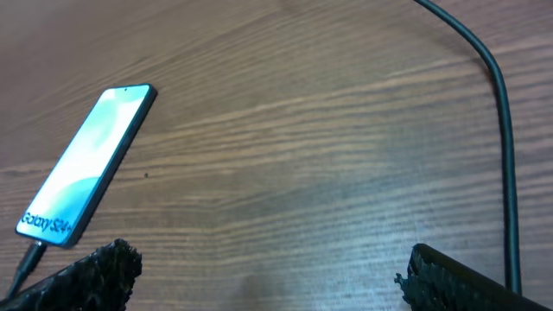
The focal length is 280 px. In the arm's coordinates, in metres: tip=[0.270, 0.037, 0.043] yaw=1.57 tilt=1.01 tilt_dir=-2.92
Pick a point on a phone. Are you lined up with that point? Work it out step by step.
Phone: pixel (53, 223)
Going straight down, the gripper lands at: (311, 279)
Offset right in the picture: about -0.205 m
Offset up in the picture: about 0.047 m
Picture right, in the arm's axes = (cos(yaw), sin(yaw)) = (cos(1.57), sin(1.57)) = (0.001, 1.000)
Picture up, in the arm's axes = (-sin(yaw), cos(yaw)) = (-1.000, 0.001)
Move = offset right * picture right + offset up * picture up = -0.205 * (0.001, 1.000) + 0.047 * (-1.000, 0.001) = (-0.047, -0.205) m
Goal = tip + move = (0.270, 0.037) + (-0.047, -0.205) = (0.223, -0.168) m
Length of the move = sqrt((-0.047)^2 + (-0.205)^2) = 0.210 m
Lined up (within 0.02 m)? 0.210 >= 0.02, so no
